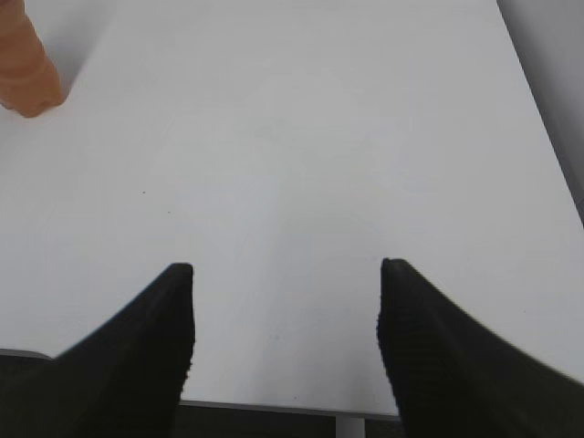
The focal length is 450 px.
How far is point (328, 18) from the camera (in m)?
0.583
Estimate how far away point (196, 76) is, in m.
0.500
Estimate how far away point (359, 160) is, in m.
0.435
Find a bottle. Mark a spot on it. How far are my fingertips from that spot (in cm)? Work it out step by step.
Where the fingertips would meet: at (289, 296), depth ≈ 12.1 cm
Bottle: at (29, 77), depth ≈ 41.9 cm
Ahead = object depth − fingertip depth = 41.9 − 12.1 = 29.8 cm
Right of the fingertips ≈ -24.4 cm
Down from the fingertips ≈ -14.2 cm
Total distance = √(ahead² + right² + down²) = √(29.8² + (-24.4)² + (-14.2)²) = 41.0 cm
